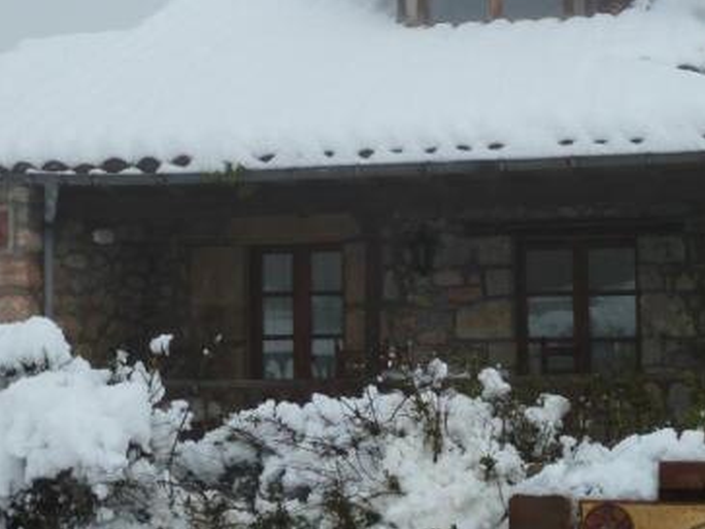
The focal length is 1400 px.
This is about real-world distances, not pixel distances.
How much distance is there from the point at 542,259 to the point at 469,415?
18.5 ft

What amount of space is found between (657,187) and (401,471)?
513cm

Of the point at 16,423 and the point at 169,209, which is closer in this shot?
the point at 16,423

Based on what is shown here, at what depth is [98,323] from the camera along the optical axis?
10336 mm

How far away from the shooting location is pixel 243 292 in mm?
10821

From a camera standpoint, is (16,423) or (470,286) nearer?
(16,423)

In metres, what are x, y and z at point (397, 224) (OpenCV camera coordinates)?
(0.32, -0.29, 10.17)

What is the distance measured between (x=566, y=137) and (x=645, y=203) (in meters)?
1.51

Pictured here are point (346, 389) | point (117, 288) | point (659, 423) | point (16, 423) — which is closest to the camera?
point (16, 423)

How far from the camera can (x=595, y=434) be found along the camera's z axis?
7.95 meters

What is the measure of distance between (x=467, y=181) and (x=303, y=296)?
6.58 ft

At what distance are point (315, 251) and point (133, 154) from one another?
2.12m

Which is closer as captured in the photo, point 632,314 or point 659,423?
point 659,423

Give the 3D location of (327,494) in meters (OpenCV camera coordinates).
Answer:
(-0.08, 0.70, 4.32)

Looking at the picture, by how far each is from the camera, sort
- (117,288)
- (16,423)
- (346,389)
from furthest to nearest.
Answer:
1. (117,288)
2. (346,389)
3. (16,423)

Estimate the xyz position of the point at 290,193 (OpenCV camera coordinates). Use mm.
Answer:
(-427, -488, 9668)

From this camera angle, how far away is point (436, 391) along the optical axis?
4.72 m

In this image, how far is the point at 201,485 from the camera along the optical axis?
15.4 ft

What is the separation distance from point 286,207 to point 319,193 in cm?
25

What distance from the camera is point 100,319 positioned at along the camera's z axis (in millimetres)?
10374

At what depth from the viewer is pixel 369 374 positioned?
9.40 metres

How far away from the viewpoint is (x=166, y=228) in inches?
428

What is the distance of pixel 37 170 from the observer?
9.18 metres
